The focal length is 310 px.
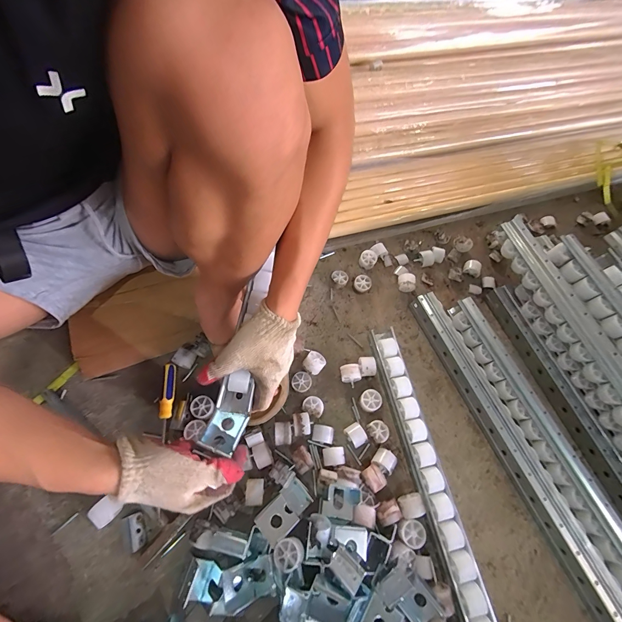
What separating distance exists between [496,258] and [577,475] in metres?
0.44

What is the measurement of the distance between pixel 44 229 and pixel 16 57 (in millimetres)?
271

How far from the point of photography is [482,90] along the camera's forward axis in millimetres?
865

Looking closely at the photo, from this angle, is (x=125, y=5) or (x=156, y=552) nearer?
(x=125, y=5)

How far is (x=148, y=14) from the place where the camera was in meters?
0.15

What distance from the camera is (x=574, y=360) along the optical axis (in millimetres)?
536

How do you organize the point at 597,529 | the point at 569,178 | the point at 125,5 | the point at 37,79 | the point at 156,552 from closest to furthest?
1. the point at 125,5
2. the point at 37,79
3. the point at 156,552
4. the point at 597,529
5. the point at 569,178

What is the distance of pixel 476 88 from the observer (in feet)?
2.83

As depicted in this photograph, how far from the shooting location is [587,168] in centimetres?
87.5

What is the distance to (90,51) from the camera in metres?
0.17

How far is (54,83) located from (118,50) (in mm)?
46

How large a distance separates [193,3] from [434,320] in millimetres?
551

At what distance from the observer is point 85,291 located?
1.537ft

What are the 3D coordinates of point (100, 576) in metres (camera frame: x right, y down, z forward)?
(-0.283, 0.356, 0.416)

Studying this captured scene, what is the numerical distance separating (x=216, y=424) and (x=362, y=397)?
0.25m

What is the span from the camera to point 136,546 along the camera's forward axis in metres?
0.43

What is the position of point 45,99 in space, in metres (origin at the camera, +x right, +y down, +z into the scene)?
(-0.163, -0.130, 0.191)

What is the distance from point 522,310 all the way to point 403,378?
0.28m

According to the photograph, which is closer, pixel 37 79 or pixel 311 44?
pixel 37 79

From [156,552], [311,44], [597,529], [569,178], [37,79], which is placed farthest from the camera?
[569,178]

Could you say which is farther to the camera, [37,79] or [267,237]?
[267,237]

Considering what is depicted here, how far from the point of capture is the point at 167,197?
27.3cm

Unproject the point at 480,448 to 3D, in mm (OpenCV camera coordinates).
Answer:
(294, 238, 537)
